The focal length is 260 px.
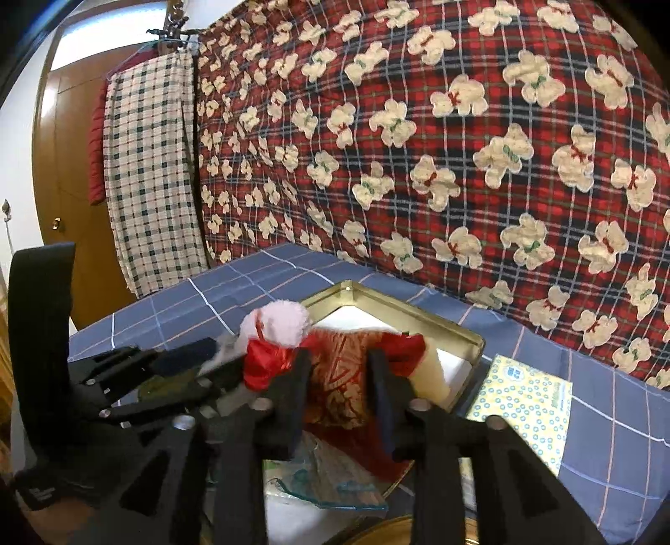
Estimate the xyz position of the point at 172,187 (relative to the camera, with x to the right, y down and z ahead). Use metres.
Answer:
(-0.610, -0.373, 0.750)

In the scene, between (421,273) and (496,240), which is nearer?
(496,240)

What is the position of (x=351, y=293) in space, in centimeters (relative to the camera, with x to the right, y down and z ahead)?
(1.7, 0.6, 34.0)

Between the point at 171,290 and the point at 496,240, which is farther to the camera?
the point at 171,290

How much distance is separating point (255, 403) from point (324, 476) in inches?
3.08

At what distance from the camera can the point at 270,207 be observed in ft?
2.157

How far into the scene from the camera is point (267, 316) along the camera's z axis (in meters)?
0.199

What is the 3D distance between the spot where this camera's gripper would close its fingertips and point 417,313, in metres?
0.179

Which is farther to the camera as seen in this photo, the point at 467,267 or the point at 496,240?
the point at 467,267

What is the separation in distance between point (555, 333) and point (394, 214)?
310 mm

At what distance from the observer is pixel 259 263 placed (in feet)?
1.687

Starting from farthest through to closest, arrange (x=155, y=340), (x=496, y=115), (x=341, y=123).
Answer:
(x=341, y=123) → (x=155, y=340) → (x=496, y=115)

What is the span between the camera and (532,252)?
255mm

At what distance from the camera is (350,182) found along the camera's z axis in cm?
40.1

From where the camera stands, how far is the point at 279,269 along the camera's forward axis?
19.06 inches

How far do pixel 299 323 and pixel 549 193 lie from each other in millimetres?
307

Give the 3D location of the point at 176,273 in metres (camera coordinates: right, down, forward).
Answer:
(-0.651, -0.061, 0.894)

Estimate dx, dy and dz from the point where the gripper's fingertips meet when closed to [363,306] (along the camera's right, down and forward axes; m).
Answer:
(0.032, -0.013, 0.211)

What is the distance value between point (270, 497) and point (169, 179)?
3.256 feet

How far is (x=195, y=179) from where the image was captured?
2.623 ft

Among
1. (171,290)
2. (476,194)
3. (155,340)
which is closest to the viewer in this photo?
(476,194)

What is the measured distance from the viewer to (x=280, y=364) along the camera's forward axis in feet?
0.439

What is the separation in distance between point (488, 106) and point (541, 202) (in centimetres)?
12.9

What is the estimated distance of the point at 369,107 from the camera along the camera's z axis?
0.309 m

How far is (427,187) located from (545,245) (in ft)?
0.582

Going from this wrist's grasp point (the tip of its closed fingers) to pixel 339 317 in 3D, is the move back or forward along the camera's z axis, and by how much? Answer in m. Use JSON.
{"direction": "forward", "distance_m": 0.209}

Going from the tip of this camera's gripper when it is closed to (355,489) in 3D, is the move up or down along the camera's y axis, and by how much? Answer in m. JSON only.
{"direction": "down", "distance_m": 0.072}
